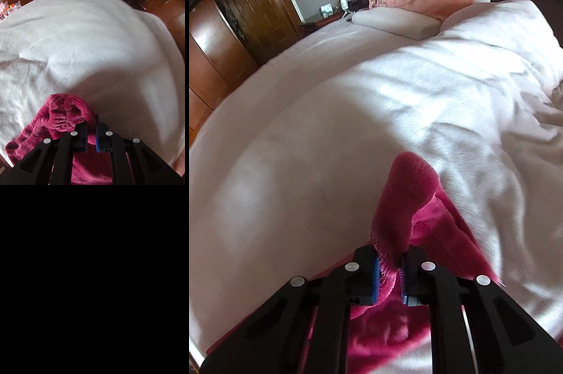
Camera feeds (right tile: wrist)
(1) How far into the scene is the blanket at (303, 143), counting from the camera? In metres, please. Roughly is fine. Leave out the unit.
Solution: 0.19
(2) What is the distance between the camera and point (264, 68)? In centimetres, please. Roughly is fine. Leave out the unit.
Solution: 69
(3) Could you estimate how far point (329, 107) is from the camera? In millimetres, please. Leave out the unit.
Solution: 204
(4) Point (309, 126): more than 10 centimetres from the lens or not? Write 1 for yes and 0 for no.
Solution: 1
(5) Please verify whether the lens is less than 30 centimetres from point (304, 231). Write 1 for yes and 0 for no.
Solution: 1
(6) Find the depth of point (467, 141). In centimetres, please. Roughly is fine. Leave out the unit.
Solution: 17
